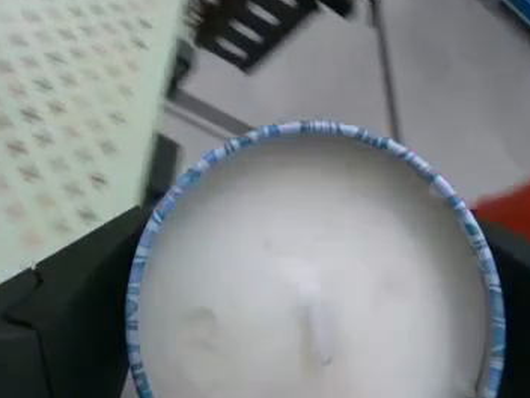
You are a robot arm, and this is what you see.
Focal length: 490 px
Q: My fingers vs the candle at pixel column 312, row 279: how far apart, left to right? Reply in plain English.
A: 0.1 centimeters right or so.
